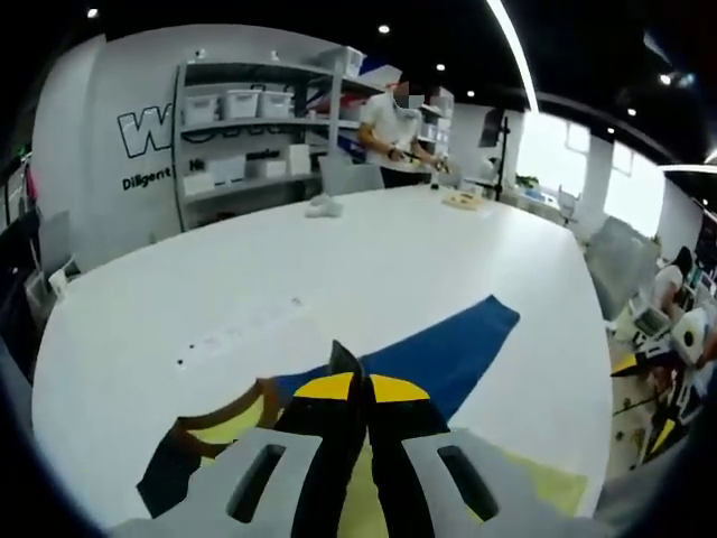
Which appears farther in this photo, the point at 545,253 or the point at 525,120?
the point at 525,120

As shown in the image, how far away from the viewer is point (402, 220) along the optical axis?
861 millimetres

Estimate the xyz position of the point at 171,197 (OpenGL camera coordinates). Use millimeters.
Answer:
(-1826, 671, -1659)

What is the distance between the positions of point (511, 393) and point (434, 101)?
16.697 feet

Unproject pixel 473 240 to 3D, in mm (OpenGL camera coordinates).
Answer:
(372, 93, -739)

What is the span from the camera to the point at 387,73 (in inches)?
117.71

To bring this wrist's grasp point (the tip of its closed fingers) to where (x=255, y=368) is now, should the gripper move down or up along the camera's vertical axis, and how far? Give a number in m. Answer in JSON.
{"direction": "down", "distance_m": 0.082}

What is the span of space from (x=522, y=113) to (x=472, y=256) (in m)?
5.560

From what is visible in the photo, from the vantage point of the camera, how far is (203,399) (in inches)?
8.32

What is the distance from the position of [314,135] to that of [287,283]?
2.745m

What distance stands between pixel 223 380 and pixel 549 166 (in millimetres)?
5807

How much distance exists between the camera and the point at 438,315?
1.305 ft

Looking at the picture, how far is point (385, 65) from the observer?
2.888 m

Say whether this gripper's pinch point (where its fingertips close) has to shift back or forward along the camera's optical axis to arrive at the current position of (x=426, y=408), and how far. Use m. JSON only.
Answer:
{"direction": "back", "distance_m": 0.052}

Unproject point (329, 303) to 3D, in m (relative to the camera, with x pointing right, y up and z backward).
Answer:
(-0.058, -0.061, -0.412)

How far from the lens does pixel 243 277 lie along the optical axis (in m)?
0.457

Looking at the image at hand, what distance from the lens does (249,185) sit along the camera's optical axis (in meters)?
1.769

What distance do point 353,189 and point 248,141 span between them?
165.5 cm

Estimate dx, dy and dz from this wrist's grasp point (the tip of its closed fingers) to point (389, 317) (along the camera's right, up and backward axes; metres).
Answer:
(0.046, -0.032, -0.263)

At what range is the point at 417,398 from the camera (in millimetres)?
81

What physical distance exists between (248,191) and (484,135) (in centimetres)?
240.4

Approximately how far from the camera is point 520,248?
2.390 ft

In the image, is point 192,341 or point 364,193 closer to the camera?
point 192,341

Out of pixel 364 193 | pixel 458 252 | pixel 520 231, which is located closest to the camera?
pixel 458 252

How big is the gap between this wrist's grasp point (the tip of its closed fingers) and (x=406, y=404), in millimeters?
51

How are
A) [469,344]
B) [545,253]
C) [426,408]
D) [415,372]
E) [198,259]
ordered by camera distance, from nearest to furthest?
[426,408] < [415,372] < [469,344] < [198,259] < [545,253]
